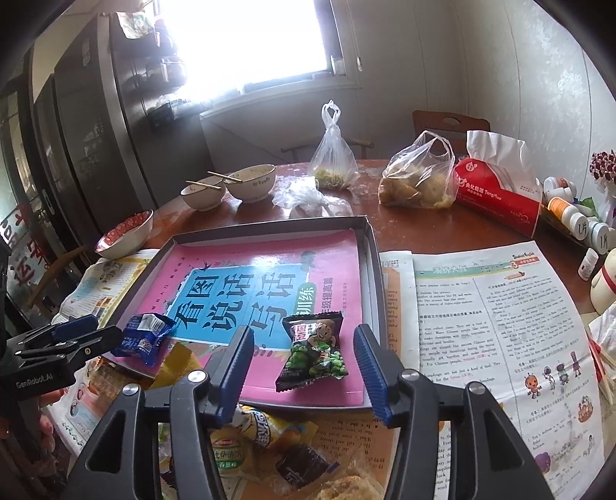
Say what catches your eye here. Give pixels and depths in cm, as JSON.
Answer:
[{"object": "red tissue pack", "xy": [498, 196], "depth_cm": 27.7}]

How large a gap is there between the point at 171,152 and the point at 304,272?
3.482 feet

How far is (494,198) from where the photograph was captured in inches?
11.12

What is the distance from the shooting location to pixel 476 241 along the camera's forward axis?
0.899 feet

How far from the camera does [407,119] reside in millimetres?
977

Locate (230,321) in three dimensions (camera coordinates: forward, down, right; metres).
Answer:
(0.228, 0.053, -0.076)

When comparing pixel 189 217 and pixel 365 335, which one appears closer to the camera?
pixel 365 335

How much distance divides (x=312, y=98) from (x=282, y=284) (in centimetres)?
117.5

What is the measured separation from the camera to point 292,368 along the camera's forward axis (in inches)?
6.15

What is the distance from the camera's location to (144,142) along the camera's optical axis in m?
0.725

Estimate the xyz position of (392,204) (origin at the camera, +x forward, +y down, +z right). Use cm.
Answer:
(37.9, -11.2, 15.0)

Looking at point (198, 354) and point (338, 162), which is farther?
point (338, 162)

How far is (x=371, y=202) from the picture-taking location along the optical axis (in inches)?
15.90

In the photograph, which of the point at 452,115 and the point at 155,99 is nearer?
the point at 155,99

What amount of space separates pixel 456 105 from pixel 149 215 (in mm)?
1469

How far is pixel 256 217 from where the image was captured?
1.403 ft

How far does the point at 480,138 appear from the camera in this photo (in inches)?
11.02

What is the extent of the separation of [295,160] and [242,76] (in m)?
0.635
